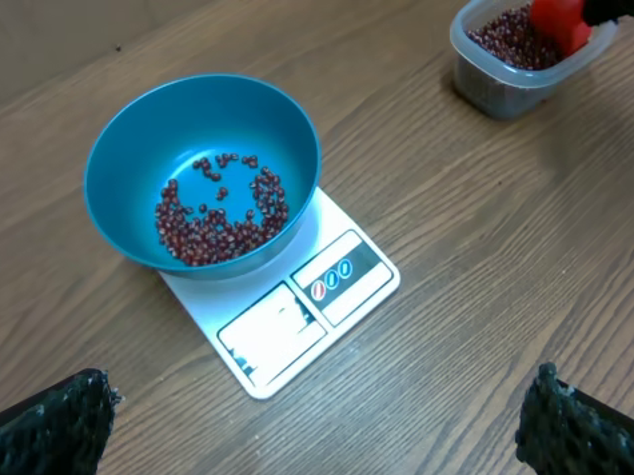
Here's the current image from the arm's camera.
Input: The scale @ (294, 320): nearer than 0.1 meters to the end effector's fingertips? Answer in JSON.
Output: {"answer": false}
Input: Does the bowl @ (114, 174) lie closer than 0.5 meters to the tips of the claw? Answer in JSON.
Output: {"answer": true}
